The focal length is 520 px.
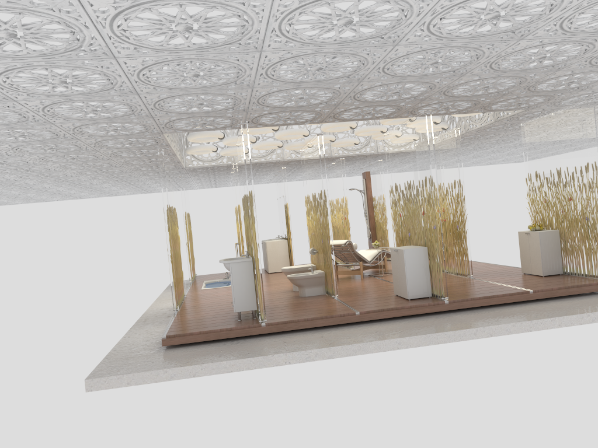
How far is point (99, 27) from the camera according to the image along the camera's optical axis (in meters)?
3.70

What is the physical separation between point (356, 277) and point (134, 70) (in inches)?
269

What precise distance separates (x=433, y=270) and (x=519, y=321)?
1.40 metres

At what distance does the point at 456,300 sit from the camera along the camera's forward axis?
23.1 feet

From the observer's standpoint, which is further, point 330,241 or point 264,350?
point 330,241

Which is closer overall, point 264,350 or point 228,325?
point 264,350

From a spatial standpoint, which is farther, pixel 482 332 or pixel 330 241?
pixel 330 241

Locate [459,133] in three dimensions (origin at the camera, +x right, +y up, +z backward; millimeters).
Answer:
(2766, 1567, -8935)

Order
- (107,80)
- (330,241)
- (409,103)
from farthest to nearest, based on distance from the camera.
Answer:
(330,241) > (409,103) > (107,80)

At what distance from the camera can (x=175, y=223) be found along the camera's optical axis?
9.16m

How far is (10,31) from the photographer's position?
11.9ft

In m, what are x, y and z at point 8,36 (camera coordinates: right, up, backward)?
(-2.08, 1.34, -3.70)

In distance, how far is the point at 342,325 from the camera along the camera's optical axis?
6.85 m

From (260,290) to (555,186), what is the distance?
514 cm

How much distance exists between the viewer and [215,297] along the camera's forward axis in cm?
956

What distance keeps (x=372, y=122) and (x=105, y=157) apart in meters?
6.84

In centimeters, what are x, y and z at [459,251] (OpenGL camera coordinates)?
(285, -48, -920)

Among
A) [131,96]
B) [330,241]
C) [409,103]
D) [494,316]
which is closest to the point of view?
[131,96]

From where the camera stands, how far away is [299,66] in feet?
16.7

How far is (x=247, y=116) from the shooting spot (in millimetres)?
7232

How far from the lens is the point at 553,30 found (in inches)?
185

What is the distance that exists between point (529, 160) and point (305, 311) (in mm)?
4871

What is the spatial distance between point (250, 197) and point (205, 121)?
134cm
